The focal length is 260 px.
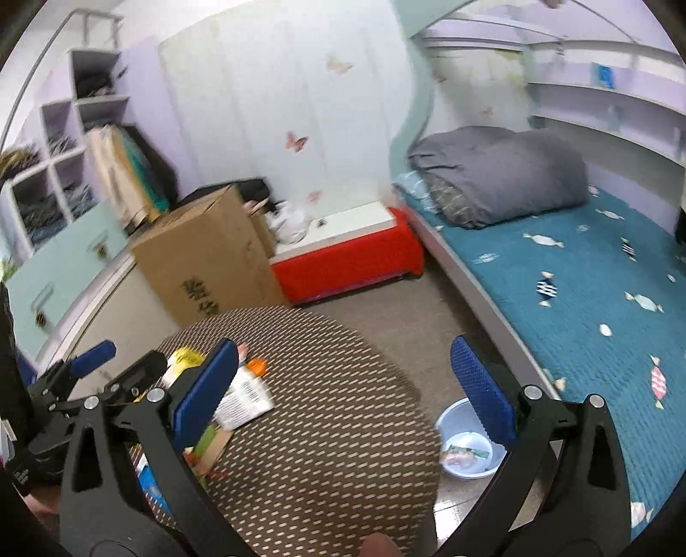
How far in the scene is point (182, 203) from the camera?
3.931 feet

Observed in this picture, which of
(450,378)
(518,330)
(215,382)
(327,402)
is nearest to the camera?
(215,382)

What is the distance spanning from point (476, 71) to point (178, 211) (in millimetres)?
1893

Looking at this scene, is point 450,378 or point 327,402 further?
point 450,378

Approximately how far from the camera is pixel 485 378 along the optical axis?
3.06 inches

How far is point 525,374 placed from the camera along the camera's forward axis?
0.552m

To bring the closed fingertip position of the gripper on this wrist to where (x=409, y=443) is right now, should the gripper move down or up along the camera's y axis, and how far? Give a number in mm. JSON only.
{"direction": "down", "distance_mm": 151}

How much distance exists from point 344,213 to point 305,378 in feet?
4.427

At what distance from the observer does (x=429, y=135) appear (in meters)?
1.415

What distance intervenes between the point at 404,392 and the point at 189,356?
304mm

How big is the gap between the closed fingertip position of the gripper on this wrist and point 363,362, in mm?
222

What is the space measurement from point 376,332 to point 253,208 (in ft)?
2.881

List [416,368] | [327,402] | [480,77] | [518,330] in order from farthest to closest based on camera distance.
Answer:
[480,77] → [416,368] → [518,330] → [327,402]

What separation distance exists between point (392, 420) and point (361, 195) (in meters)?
1.475

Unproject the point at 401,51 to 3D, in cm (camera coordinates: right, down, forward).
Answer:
(32.7, -122.9, 113.6)

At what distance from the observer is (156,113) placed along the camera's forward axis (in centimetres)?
106.2

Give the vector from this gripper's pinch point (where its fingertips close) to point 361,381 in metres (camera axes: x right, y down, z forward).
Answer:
(0.020, 0.110, 0.179)

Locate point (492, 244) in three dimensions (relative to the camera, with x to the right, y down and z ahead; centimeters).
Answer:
(57.2, -7.6, 90.9)

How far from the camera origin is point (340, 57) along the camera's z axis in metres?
1.142

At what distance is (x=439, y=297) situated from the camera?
136.3 cm

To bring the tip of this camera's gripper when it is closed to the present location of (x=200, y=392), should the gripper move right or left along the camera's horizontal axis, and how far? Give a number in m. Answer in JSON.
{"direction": "left", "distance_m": 0.051}

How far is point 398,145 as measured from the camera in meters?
1.437

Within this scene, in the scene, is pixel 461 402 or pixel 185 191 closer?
pixel 461 402

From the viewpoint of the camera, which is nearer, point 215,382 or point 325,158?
point 215,382

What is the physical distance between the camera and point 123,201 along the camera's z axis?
861 mm

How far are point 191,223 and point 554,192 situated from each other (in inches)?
59.56

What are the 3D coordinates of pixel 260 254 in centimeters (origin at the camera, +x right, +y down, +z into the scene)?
(-39.4, -4.6, 120.0)
